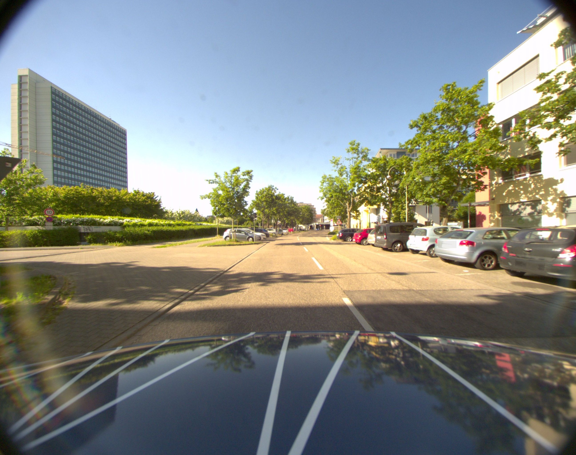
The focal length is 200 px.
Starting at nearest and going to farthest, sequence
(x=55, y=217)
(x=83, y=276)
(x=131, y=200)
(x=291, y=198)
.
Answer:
(x=83, y=276) → (x=55, y=217) → (x=131, y=200) → (x=291, y=198)

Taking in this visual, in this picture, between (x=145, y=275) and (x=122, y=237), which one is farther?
(x=122, y=237)

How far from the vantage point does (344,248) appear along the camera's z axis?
17.9 metres

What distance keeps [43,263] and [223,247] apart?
9329 millimetres

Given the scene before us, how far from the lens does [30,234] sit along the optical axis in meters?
15.2

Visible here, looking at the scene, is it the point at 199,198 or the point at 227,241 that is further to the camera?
the point at 227,241

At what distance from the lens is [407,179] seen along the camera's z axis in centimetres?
1710

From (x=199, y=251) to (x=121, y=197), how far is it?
27613 millimetres

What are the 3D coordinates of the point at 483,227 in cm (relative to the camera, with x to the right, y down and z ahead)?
(2363, -30, 2466)

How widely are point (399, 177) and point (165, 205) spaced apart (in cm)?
4672

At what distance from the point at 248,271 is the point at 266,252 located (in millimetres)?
6445

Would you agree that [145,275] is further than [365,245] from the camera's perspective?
No

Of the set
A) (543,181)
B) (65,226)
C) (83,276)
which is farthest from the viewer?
(65,226)

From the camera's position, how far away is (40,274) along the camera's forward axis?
6841 mm

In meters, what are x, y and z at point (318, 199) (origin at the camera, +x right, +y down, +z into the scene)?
(4.17, -4.34, 29.21)

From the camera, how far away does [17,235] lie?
15113 mm

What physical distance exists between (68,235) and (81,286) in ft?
53.7

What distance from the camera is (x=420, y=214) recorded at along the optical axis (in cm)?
4626

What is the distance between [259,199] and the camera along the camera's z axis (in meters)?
33.6

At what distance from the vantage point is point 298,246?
1982 cm

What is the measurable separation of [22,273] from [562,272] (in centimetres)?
1538

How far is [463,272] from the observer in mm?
7735

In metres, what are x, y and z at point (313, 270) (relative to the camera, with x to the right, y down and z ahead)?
(0.99, 1.66, 8.32)
